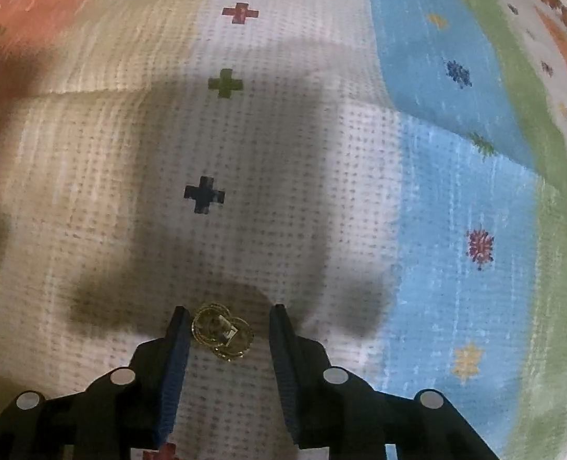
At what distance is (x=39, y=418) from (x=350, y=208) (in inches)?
5.19

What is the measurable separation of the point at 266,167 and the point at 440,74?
0.447 ft

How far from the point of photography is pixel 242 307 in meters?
0.12

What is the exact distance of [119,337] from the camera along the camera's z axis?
10.8 centimetres

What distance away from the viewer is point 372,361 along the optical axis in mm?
122

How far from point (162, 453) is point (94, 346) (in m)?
0.05

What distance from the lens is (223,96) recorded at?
13.8cm

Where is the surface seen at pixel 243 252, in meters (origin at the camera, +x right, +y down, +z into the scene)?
(-0.016, 0.009, 0.124)

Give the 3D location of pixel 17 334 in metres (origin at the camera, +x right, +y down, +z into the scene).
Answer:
(-0.112, 0.045, 0.097)

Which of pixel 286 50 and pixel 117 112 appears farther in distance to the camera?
pixel 286 50

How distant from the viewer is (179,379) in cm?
8.9

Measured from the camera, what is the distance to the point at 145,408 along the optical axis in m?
0.06

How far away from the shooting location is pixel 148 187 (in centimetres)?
12.4

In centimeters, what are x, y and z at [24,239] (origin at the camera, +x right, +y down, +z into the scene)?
(-11.3, 0.3, 10.8)

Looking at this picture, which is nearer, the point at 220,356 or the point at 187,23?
the point at 220,356

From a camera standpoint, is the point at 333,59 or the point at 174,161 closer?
the point at 174,161

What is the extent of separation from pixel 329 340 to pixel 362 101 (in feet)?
0.37

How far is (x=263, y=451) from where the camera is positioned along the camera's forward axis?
10.5cm

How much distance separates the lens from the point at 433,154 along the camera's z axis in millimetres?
148

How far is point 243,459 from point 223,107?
0.15 m

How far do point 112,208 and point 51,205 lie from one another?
0.03 m
